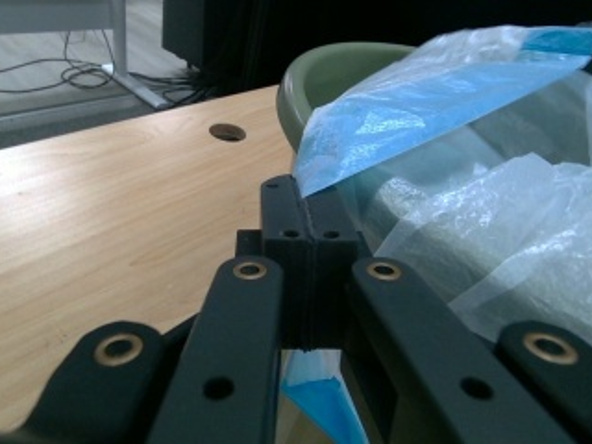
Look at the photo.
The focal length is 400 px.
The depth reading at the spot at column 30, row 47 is 2007 mm.
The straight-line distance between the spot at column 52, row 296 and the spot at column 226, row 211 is 174 mm.
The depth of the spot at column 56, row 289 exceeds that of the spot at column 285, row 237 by 196 mm.
